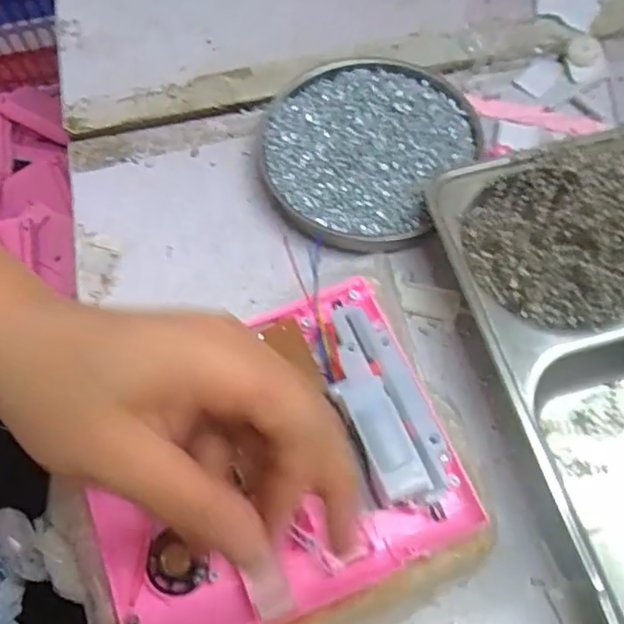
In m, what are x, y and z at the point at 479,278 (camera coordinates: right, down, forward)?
(0.089, -0.018, 0.324)

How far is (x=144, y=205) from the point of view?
38.2 cm

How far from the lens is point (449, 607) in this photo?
292 mm

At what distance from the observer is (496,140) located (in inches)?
15.39

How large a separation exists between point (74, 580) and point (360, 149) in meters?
0.285

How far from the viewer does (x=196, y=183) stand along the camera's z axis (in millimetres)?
390

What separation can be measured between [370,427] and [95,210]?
0.233 metres

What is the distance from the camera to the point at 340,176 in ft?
1.222

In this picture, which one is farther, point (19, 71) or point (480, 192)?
point (19, 71)

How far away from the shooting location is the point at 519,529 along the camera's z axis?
12.12 inches

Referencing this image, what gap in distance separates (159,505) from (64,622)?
270mm

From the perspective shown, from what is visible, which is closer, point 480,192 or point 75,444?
point 75,444

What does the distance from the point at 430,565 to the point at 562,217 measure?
187 mm

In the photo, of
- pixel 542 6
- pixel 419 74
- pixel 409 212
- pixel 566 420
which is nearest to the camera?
pixel 566 420

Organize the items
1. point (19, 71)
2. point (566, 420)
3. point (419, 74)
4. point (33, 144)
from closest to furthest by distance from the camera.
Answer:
point (566, 420), point (419, 74), point (33, 144), point (19, 71)

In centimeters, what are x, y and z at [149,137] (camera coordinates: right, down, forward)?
(-11.1, -11.9, 40.2)

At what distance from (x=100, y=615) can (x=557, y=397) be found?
0.245 meters

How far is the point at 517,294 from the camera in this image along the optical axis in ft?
1.051

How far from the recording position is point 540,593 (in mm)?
296

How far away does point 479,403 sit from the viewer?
0.331 metres

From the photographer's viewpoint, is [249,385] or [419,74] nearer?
[249,385]

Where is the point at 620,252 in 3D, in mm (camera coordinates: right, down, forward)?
(158, -31, 315)

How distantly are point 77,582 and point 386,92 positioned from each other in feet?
1.077
